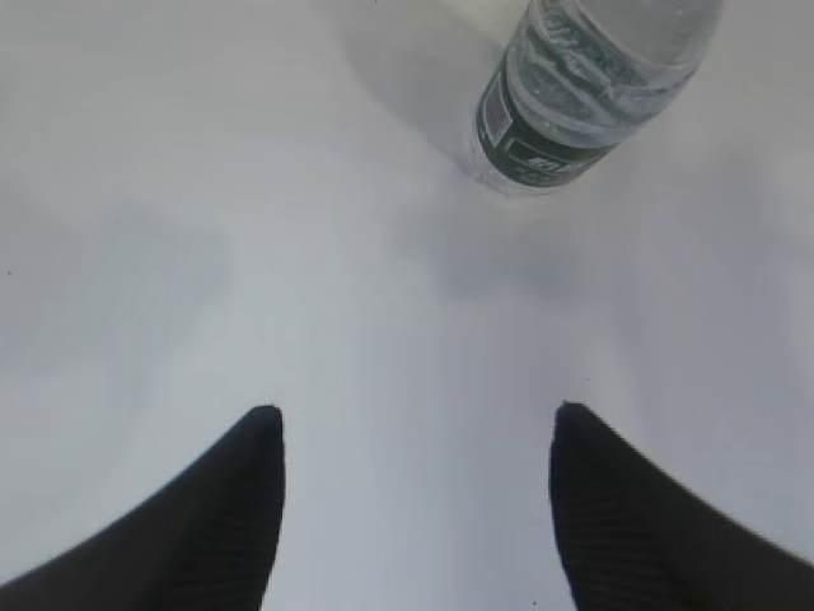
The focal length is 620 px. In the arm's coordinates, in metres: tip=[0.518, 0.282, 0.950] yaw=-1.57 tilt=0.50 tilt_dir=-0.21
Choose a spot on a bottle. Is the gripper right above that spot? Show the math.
Bottle: at (589, 69)
Where the gripper would land: (372, 397)
Error right in the image ≈ 0.057 m
Error up in the image ≈ 0.104 m
Image right, in the arm's axes = (cos(yaw), sin(yaw)) = (cos(-1.57), sin(-1.57)) = (0.001, -1.000)
Image up, in the arm's axes = (-sin(yaw), cos(yaw)) = (1.000, 0.001)
Move = error right * image right + error up * image up = 0.057 * (0.001, -1.000) + 0.104 * (1.000, 0.001) = (0.104, -0.057) m
Target = tip + move = (0.518, 0.282) + (0.104, -0.057) = (0.622, 0.225) m
Distance to move = sqrt(0.104^2 + (-0.057)^2) = 0.119 m
Lined up (within 0.02 m)? 0.119 >= 0.02, so no
